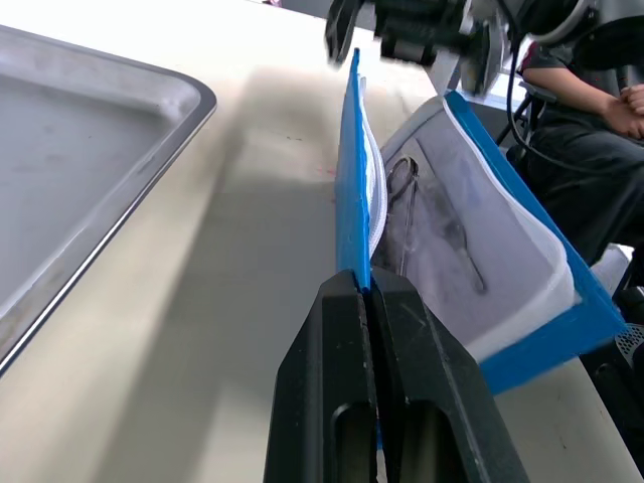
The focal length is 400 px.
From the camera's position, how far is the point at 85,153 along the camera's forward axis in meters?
0.23

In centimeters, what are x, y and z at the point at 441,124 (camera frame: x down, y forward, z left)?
(-5.8, 19.4, -5.8)

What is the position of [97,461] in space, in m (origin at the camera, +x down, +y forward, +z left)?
(0.067, 0.119, 0.068)

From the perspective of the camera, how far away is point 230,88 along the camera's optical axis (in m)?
0.36

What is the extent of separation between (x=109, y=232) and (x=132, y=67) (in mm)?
162

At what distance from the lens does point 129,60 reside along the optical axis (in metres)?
0.28

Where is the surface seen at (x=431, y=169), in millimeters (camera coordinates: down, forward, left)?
(-34, 187, -51)

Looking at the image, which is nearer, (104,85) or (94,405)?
(94,405)

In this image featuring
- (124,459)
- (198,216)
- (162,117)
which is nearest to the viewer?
(124,459)

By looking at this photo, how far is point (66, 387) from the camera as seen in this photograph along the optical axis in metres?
0.13

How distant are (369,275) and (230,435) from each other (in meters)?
0.09

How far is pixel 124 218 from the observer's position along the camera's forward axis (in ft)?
0.58

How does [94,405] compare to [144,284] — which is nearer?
[94,405]

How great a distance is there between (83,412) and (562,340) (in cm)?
15.1

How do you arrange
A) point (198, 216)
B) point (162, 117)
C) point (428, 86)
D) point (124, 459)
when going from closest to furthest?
1. point (124, 459)
2. point (198, 216)
3. point (162, 117)
4. point (428, 86)

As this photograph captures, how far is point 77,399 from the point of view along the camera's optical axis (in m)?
0.13

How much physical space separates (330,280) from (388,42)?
0.21 m

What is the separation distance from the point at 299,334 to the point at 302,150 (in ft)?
0.80

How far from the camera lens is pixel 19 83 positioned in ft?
0.91

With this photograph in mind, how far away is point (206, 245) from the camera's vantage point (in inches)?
7.97

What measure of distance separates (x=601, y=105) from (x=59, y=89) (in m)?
1.20

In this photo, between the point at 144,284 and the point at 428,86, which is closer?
the point at 144,284

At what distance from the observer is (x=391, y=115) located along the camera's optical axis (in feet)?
1.28
